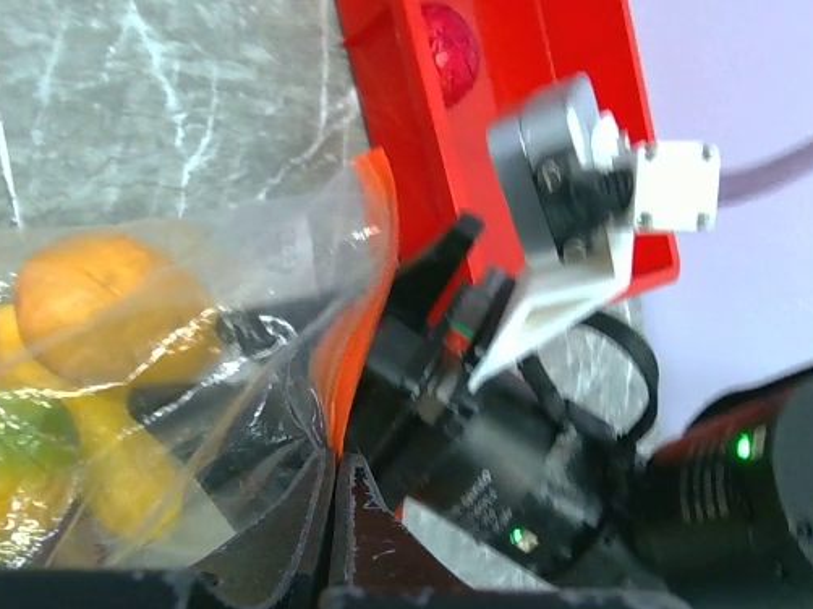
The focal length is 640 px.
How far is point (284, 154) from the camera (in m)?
0.401
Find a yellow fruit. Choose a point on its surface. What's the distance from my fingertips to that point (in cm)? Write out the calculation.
Where the fingertips would meet: at (341, 468), depth ≈ 14.9 cm
Yellow fruit: at (107, 311), depth ≈ 22.9 cm
Ahead = object depth - fingertip depth = 22.9 - 14.9 = 8.0 cm
Right of the fingertips ≈ -8.8 cm
Down from the fingertips ≈ -4.7 cm
Straight-line distance = √(ahead² + right² + down²) = √(8.0² + (-8.8)² + (-4.7)²) = 12.8 cm
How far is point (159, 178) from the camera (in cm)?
34.8
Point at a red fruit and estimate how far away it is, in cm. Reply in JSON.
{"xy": [451, 33], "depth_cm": 41.5}
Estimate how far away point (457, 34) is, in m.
0.417
